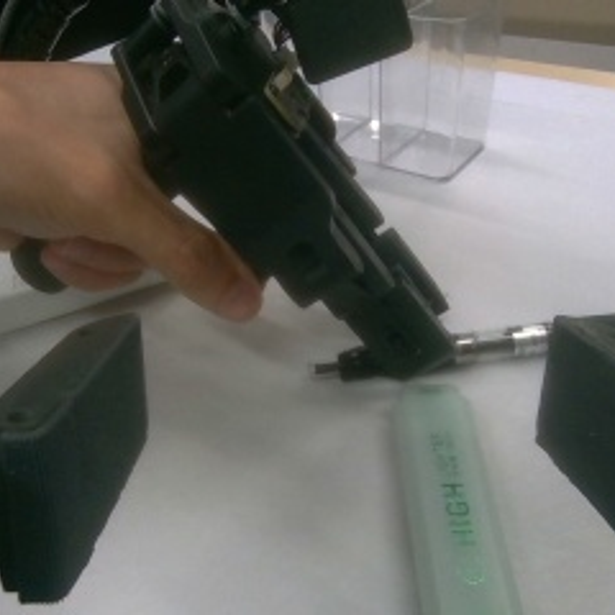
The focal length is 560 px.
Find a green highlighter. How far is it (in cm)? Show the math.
Pixel: (459, 554)
Edge pixels: (408, 508), (491, 495)
Span in pixels = √((491 - 408)² + (508 - 495)²) = 84 px
Physical span ≈ 2.3 cm
Distance from the camera = focal length × physical span / span in pixels = 560 × 2.3 / 84 = 15.3 cm
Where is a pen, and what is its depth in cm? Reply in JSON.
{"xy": [521, 339], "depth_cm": 21.1}
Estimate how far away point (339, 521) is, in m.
0.170
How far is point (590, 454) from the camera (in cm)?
8.6
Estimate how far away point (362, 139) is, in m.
0.335
